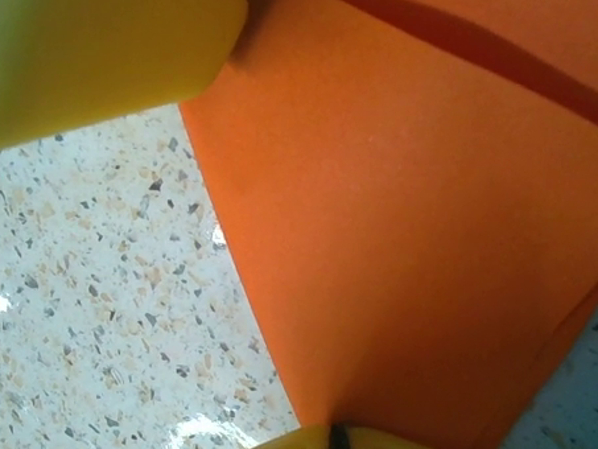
* **the surface at (382, 402) depth (from camera):** 8 centimeters
* **real distance the surface at (66, 383) to the surface at (3, 267):** 3 centimeters
* **closest to lens, the surface at (66, 383) or the surface at (296, 120):** the surface at (296, 120)
